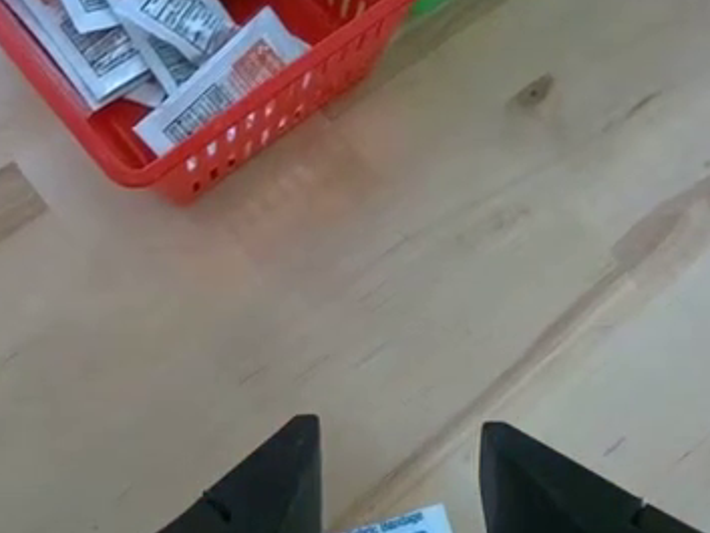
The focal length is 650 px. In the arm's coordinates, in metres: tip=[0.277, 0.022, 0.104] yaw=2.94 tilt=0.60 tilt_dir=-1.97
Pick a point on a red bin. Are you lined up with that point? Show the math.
Red bin: pixel (228, 115)
Spot straight below the gripper: (339, 468)
Error right in the picture ≈ -0.037 m
Error up in the picture ≈ 0.089 m
Picture right, in the arm's axes = (cos(yaw), sin(yaw)) = (cos(2.94), sin(2.94)) = (-0.980, 0.200)
Picture up, in the arm's axes = (-sin(yaw), cos(yaw)) = (-0.200, -0.980)
Move = error right · picture right + error up · picture up = -0.037 · (-0.980, 0.200) + 0.089 · (-0.200, -0.980) = (0.018, -0.095) m
Target = tip + move = (0.277, 0.022) + (0.018, -0.095) = (0.295, -0.073) m
Length of the move = √(0.018² + (-0.095)²) = 0.097 m
Lined up (within 0.02 m)? 0.097 ≥ 0.02, so no
